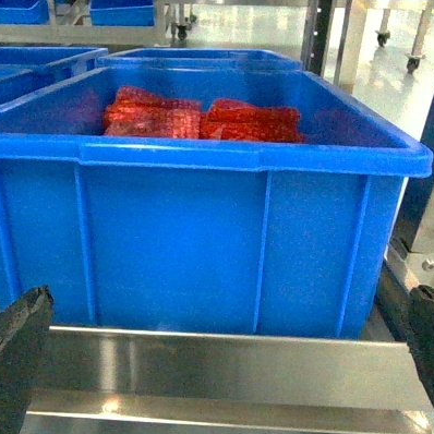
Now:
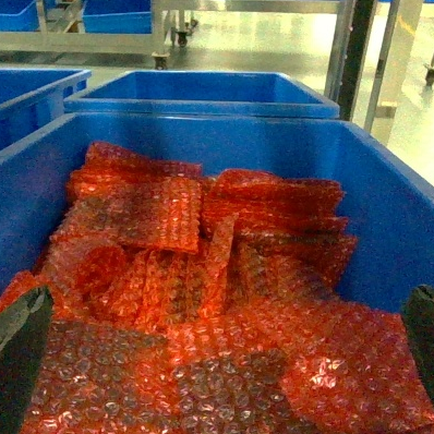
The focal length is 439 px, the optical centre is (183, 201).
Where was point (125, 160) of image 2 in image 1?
[145, 98]
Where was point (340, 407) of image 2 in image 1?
hidden
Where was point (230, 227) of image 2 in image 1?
[220, 132]
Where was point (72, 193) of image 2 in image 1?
[107, 120]
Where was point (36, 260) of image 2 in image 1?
hidden
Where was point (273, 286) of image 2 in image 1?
hidden
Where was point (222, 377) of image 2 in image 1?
hidden
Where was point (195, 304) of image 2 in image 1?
hidden
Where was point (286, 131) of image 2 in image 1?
[262, 78]
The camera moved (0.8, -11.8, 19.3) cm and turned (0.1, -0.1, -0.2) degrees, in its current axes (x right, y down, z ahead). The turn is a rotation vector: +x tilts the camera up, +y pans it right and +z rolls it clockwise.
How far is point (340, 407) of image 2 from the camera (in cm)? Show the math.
Match in image 1: hidden, so can't triangulate
Depth ≈ 22.2 cm
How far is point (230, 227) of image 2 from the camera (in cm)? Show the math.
Match in image 1: (220, 132)
Lens distortion: small
With the camera's turn undone = (220, 132) rotated by (-0.1, 0.1, 0.2) degrees = (221, 133)
Disparity in y = 133 − 227 = -94 px
Pixels from centre = 133 − 201 = -68 px
Depth = (focal length × move down − pixels from centre × move ahead) ÷ disparity = (439 × (-11.8) − (-68) × 19.3) ÷ (-94) = (-5180.2 − (-1312.4)) ÷ (-94) = -3867.8 ÷ (-94) = 41.1 cm
